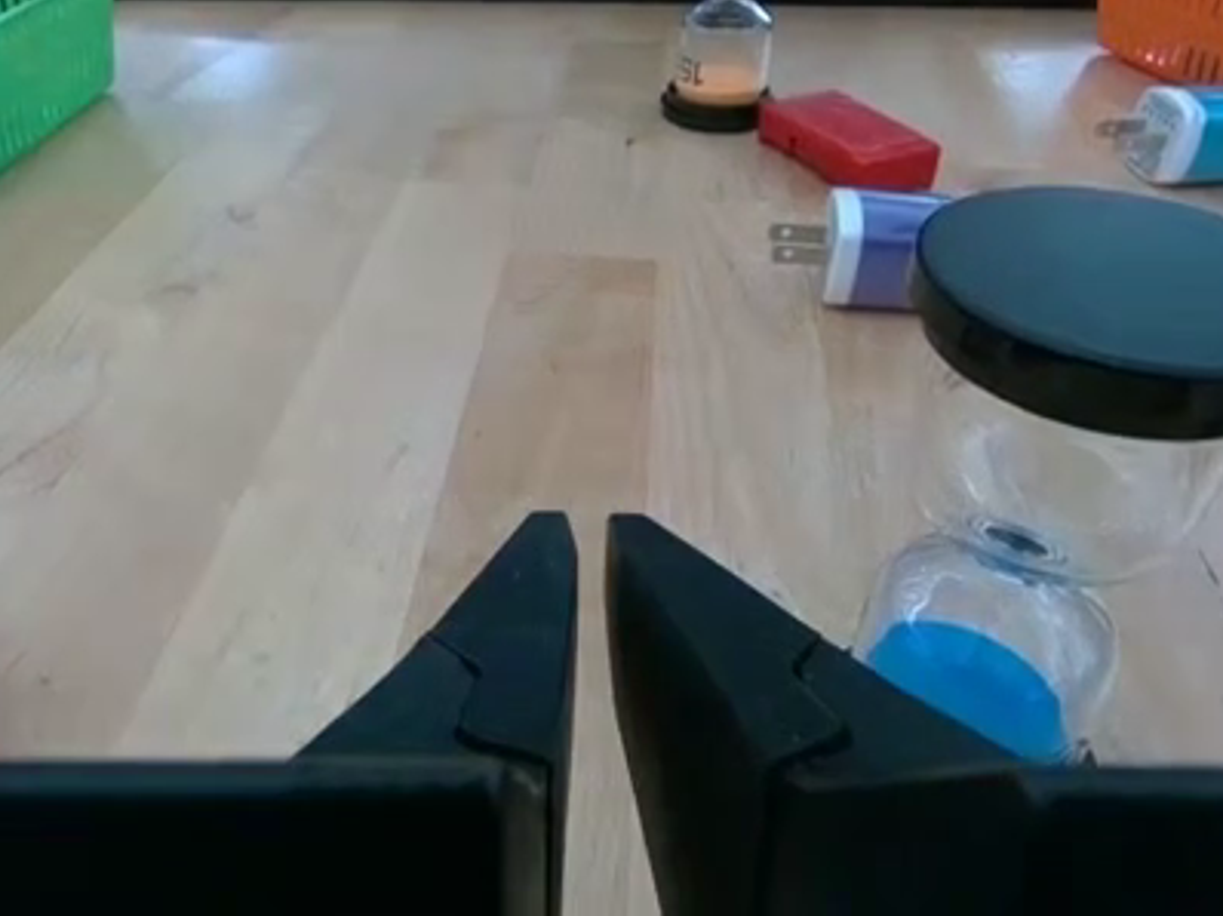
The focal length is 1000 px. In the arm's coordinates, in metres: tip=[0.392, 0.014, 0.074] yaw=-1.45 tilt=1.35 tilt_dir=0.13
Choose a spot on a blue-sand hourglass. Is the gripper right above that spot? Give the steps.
Blue-sand hourglass: at (1135, 327)
Going straight down, the gripper lands: below the image
Gap right in the image ≈ 0.061 m
Gap up in the image ≈ 0.011 m
Image right, in the arm's axes = (cos(yaw), sin(yaw)) = (cos(-1.45), sin(-1.45)) = (0.121, -0.993)
Image up, in the arm's axes = (-sin(yaw), cos(yaw)) = (0.993, 0.121)
Move = gap right × image right + gap up × image up = 0.061 × (0.121, -0.993) + 0.011 × (0.993, 0.121) = (0.018, -0.059) m
Goal = tip + move = (0.392, 0.014) + (0.018, -0.059) = (0.410, -0.045) m
Distance to move = √(0.018² + (-0.059)²) = 0.062 m
Lined up (within 0.02 m)? 0.062 ≥ 0.02, so no
